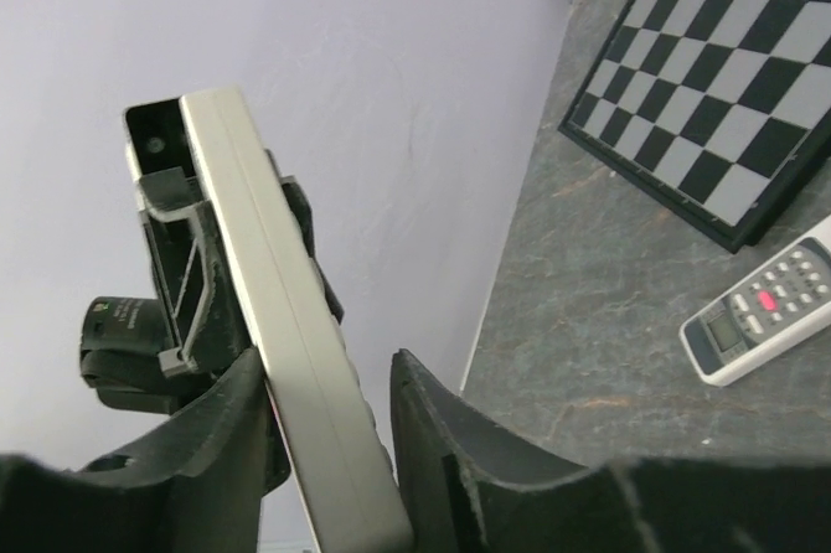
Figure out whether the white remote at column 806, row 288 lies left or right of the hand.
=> right
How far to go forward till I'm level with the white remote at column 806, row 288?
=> 5.0 inches
